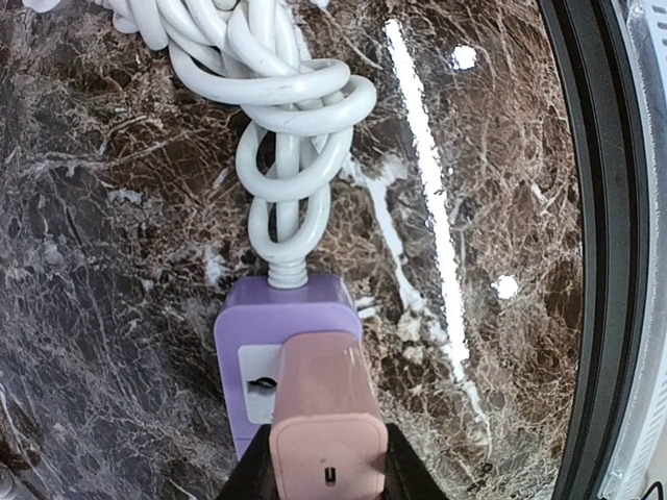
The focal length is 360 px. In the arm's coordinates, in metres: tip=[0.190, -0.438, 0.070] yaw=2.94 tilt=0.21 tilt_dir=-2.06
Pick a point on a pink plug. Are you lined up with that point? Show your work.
Pink plug: at (329, 438)
Going straight down, the gripper lands at: (333, 440)
Gap right in the picture ≈ -0.001 m
Gap up in the picture ≈ 0.017 m
Picture right, in the arm's axes = (cos(yaw), sin(yaw)) = (cos(2.94), sin(2.94)) = (-0.980, 0.200)
Picture up, in the arm's axes = (-sin(yaw), cos(yaw)) = (-0.200, -0.980)
Move = gap right · picture right + gap up · picture up = -0.001 · (-0.980, 0.200) + 0.017 · (-0.200, -0.980) = (-0.002, -0.017) m
New position = tip + move = (0.190, -0.438) + (-0.002, -0.017) = (0.188, -0.455) m
Distance to move = √((-0.002)² + (-0.017)²) = 0.017 m
Lined up (within 0.02 m)? 0.017 < 0.02, so yes
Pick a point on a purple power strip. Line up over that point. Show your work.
Purple power strip: at (261, 317)
Going straight down, the gripper lands at: (333, 440)
Gap right in the picture ≈ -0.020 m
Gap up in the picture ≈ 0.030 m
Picture right, in the arm's axes = (cos(yaw), sin(yaw)) = (cos(2.94), sin(2.94)) = (-0.980, 0.200)
Picture up, in the arm's axes = (-sin(yaw), cos(yaw)) = (-0.200, -0.980)
Move = gap right · picture right + gap up · picture up = -0.020 · (-0.980, 0.200) + 0.030 · (-0.200, -0.980) = (0.014, -0.033) m
New position = tip + move = (0.190, -0.438) + (0.014, -0.033) = (0.204, -0.471) m
Distance to move = √(0.014² + (-0.033)²) = 0.036 m
Lined up to begin with (within 0.02 m)? 0.036 ≥ 0.02, so no
